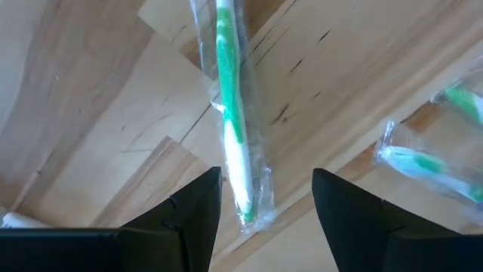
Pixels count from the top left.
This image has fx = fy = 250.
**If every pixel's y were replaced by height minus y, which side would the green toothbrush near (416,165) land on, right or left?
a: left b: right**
b

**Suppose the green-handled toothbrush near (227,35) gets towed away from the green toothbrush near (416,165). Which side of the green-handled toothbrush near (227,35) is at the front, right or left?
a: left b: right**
a

